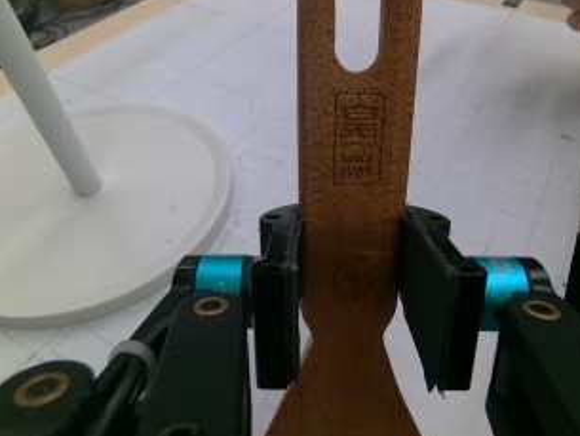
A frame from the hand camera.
So how far away from us is the surface at column 436, row 278 in this picture? I need it in m. A rough figure will do. Answer: Approximately 0.07 m.
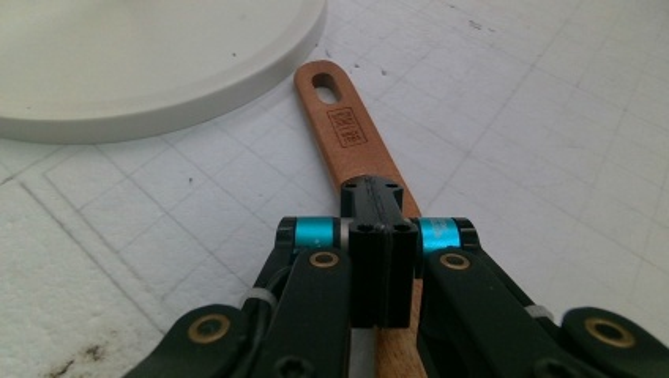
So how far away from us is the surface at column 313, row 37 in this picture? I need it in m. A rough figure will do. Answer: Approximately 0.17 m.
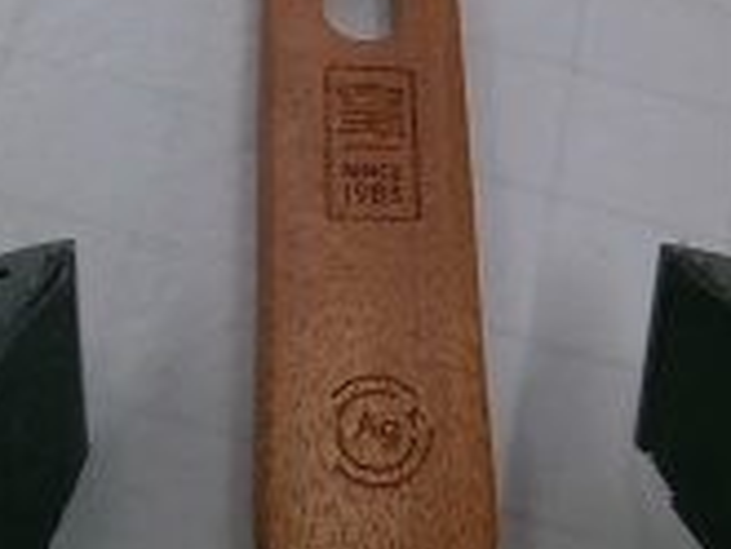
So how far away from us is the surface at column 436, row 46 in this picture? I need it in m. A rough figure will do. Answer: Approximately 0.12 m.
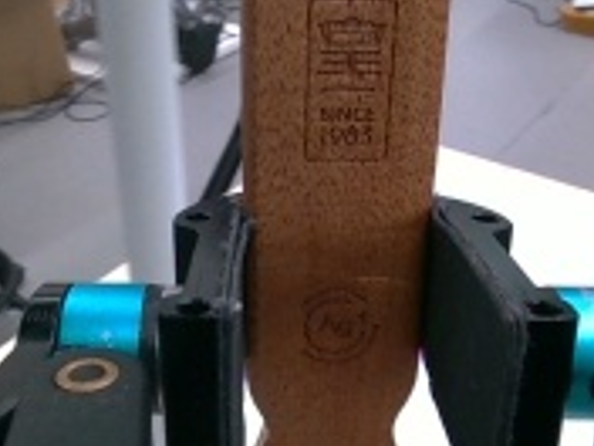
So how far away from us is the surface at column 1, row 309 in this picture? I need it in m. A rough figure will do. Answer: Approximately 1.42 m.
